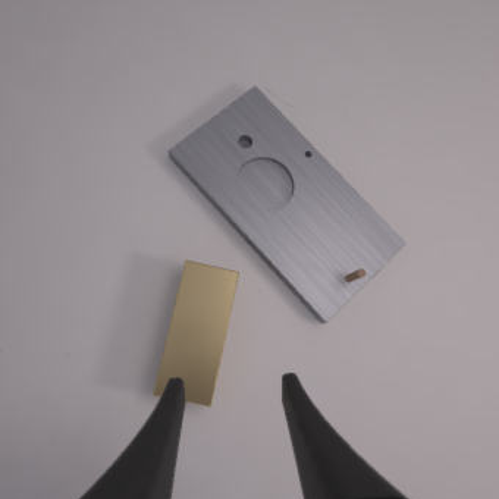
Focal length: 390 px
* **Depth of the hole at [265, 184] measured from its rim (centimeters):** 0.5
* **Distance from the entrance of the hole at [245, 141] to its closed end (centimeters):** 0.7
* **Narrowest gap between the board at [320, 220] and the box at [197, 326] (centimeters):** 2.2
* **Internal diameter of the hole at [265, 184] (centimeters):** 4.0
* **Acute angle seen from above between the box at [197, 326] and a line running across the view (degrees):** 79
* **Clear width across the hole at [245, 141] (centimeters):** 1.0
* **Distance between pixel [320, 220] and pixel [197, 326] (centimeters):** 10.9
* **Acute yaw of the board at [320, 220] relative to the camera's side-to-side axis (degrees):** 47
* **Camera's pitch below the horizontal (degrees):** 73
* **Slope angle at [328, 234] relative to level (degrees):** 0
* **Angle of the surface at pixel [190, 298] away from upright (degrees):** 90
